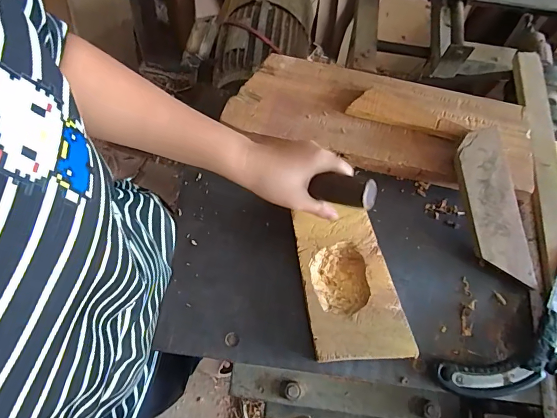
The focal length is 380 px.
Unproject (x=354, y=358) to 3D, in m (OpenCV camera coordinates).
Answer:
(0.095, 0.186, 0.478)

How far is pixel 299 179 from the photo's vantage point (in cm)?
41.0

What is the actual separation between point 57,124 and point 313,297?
1.220ft

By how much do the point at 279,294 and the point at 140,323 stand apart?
0.194 meters

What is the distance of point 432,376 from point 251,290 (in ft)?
0.831

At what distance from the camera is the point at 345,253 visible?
0.517m

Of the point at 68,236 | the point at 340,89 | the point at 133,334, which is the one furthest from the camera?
the point at 340,89

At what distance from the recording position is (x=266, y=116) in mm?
550

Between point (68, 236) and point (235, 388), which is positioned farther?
point (235, 388)

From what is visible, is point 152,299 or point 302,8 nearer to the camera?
point 152,299

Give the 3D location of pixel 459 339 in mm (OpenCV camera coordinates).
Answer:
(236, 170, 500)

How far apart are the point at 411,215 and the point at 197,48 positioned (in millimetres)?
654

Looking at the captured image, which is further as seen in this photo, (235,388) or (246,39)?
(246,39)

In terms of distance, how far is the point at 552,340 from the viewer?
0.473m

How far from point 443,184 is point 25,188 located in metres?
0.529

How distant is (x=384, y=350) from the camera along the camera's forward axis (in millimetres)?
474

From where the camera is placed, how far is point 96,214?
20.8 centimetres

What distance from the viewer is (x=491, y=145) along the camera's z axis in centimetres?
51.0

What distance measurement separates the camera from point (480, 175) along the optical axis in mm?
509

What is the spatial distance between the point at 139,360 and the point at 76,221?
8.73 inches

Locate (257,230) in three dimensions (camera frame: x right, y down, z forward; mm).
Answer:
(-30, 30, 538)

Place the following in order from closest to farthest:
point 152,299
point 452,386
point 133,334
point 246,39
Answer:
point 133,334 → point 152,299 → point 452,386 → point 246,39

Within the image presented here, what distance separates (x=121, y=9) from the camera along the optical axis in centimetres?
109.6
